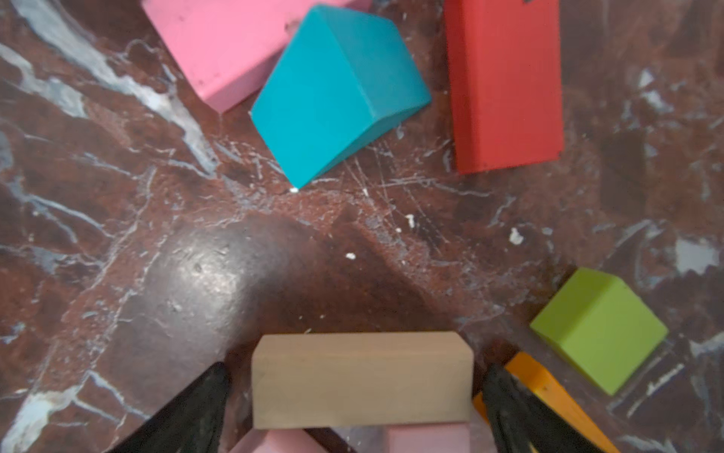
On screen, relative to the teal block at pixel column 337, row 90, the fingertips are lower.
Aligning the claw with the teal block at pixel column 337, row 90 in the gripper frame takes 0.3 centimetres left and 8.8 centimetres up.
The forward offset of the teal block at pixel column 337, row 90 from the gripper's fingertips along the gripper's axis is 1.2 centimetres.
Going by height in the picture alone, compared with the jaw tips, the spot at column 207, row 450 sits lower.
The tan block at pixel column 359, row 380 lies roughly 0.8 centimetres from the fingertips.
